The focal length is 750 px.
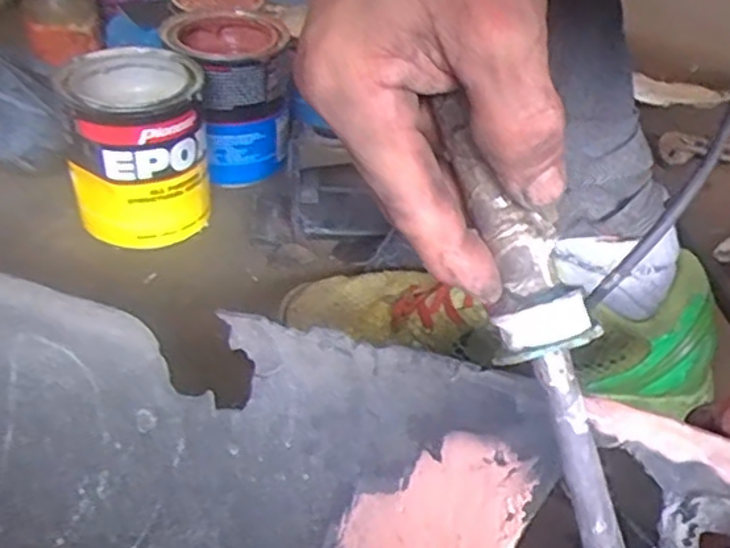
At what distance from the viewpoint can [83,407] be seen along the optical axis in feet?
1.224

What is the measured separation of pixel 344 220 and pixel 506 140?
1.307ft

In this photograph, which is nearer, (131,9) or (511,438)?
(511,438)

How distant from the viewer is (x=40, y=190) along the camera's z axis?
0.621 metres

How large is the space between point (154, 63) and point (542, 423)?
1.462ft

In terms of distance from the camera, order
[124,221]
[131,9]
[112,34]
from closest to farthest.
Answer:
[124,221], [112,34], [131,9]

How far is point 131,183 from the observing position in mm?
534

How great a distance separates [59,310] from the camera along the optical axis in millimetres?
366

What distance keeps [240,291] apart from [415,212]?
35.3cm

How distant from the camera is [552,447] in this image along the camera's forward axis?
0.844 ft

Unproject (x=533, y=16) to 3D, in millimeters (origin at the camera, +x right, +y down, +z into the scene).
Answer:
(43, -66, 192)

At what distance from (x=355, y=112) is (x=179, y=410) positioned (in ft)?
0.637

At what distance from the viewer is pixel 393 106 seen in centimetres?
20.4

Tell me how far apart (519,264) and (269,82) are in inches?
16.59

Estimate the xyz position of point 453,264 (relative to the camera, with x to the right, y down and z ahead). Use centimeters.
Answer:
(2.6, -0.3, 22.3)

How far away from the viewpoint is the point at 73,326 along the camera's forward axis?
1.205ft

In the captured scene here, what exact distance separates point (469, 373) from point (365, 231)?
329mm

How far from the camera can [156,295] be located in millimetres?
533

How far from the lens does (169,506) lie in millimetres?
344

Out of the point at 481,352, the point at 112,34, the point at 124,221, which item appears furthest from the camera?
the point at 112,34

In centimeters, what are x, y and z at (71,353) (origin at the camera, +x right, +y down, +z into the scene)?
(-14.7, 4.0, 37.7)

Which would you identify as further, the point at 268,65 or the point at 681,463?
the point at 268,65

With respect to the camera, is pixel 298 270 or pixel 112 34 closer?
pixel 298 270
